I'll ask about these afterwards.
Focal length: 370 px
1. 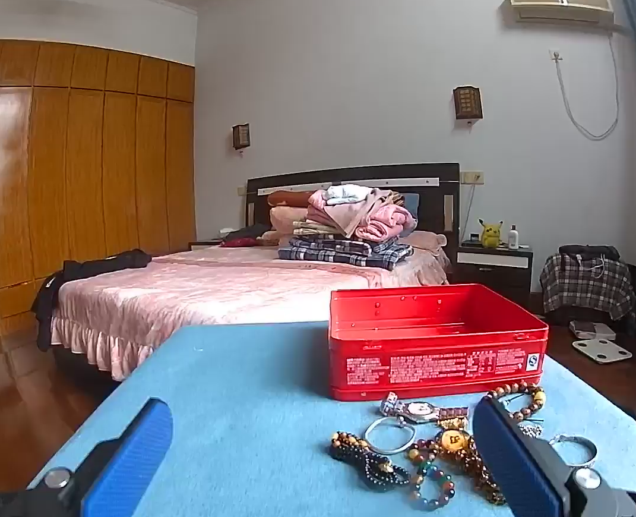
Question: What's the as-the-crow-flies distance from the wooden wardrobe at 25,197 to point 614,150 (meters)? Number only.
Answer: 4.4

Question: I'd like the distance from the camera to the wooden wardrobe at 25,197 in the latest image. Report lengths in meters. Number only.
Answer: 2.3

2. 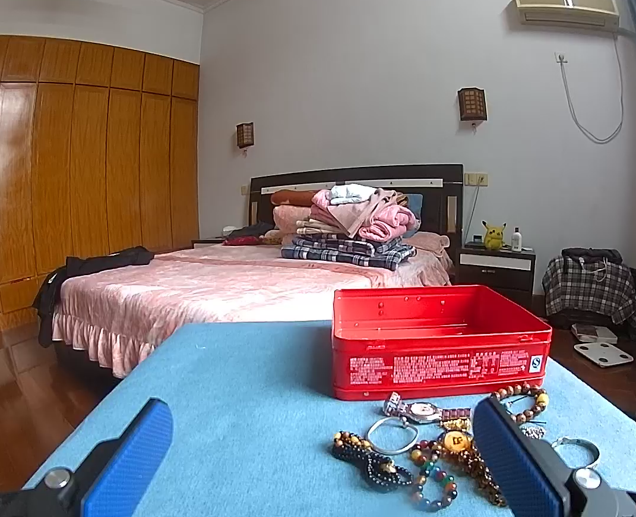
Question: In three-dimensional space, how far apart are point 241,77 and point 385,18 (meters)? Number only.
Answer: 1.6

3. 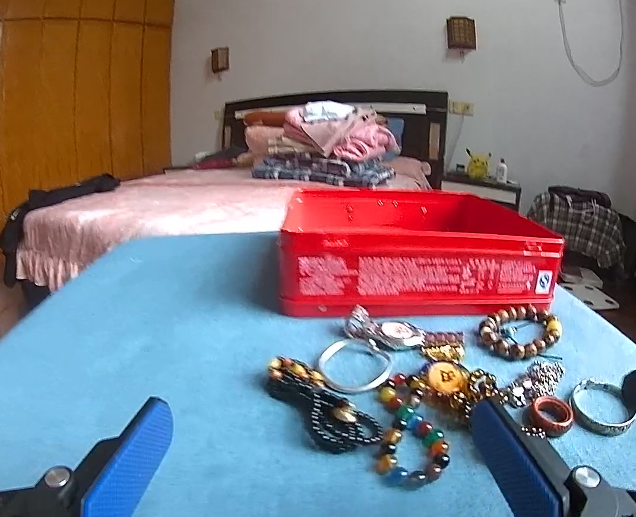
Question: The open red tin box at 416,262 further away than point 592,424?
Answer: yes

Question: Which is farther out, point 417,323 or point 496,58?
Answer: point 496,58

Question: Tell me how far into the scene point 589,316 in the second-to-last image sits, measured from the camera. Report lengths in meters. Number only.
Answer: 1.8

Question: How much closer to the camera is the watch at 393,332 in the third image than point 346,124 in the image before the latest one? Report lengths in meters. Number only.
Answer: 2.6

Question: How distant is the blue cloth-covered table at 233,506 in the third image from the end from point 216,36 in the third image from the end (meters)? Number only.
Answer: 4.4

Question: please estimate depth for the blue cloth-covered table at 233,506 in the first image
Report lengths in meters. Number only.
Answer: 0.2

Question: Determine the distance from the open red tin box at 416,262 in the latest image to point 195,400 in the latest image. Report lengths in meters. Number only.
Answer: 0.2

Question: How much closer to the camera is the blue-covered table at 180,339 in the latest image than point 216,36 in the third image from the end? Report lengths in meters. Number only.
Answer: 3.3

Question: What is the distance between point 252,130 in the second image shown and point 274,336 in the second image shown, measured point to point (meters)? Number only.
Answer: 3.2

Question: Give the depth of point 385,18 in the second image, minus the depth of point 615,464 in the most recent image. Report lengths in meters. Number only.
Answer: 2.4

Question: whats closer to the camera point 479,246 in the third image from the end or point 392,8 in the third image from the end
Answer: point 479,246 in the third image from the end

